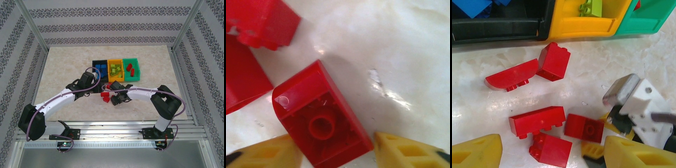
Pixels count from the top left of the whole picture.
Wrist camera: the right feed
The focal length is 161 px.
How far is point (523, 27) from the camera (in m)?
0.180
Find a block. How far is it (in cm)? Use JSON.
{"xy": [554, 61], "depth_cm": 20.5}
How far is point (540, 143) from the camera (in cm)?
19.1
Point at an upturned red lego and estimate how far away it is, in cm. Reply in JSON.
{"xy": [584, 128], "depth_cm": 22.0}
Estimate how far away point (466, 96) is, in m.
0.185
